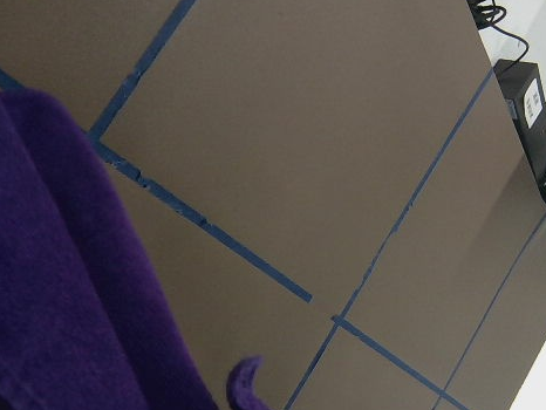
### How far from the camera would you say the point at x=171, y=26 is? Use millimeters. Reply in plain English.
The distance from the camera to the point at x=171, y=26 is 414 millimeters.

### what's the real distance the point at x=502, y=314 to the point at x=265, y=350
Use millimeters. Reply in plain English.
distance from the point at x=502, y=314 to the point at x=265, y=350 is roughly 630 millimeters

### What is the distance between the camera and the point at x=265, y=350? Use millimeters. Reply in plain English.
The distance between the lens and the point at x=265, y=350 is 594 millimeters.

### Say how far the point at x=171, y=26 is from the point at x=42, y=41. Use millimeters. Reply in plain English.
The distance from the point at x=171, y=26 to the point at x=42, y=41 is 95 millimeters.

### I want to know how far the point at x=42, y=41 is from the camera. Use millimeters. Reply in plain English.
The camera sees the point at x=42, y=41 at a depth of 360 millimeters.

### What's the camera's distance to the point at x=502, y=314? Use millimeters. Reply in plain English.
From where the picture was taken, the point at x=502, y=314 is about 1031 millimeters away.

